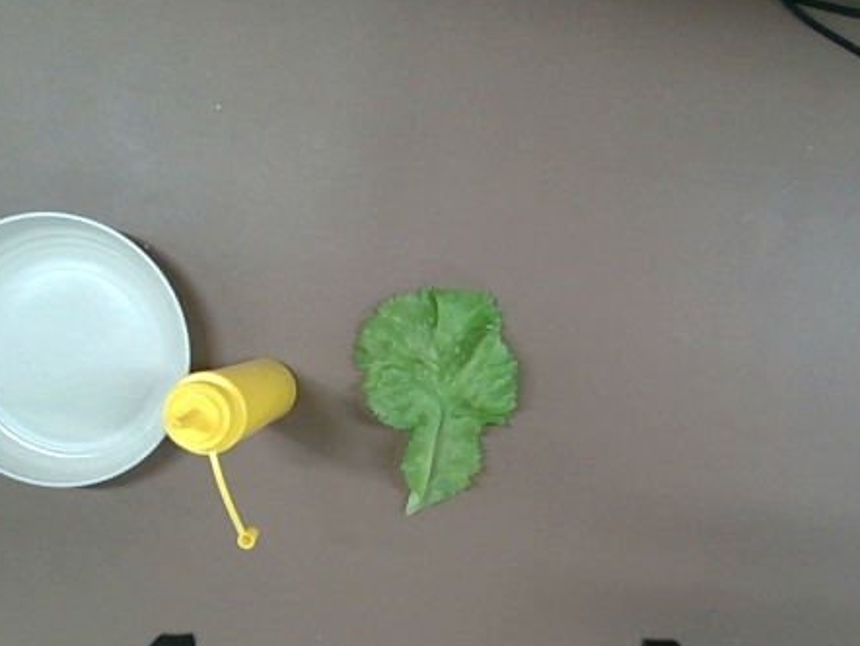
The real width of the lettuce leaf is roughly 10.9 cm.
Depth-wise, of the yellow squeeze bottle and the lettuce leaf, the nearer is the yellow squeeze bottle.
